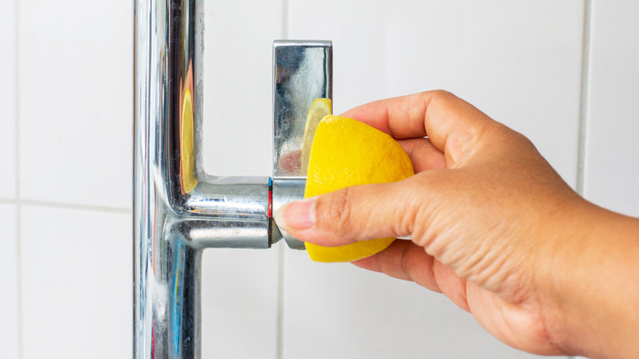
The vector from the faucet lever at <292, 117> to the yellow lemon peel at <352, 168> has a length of 0.04 meters.
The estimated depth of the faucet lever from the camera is 0.33 meters.
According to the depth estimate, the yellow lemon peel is 0.31 meters from the camera.
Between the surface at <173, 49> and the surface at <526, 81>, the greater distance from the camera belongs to the surface at <526, 81>.
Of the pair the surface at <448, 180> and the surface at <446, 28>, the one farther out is the surface at <446, 28>.
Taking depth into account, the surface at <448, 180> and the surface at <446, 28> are 0.16 meters apart.
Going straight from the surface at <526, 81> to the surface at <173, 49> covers 0.21 meters.
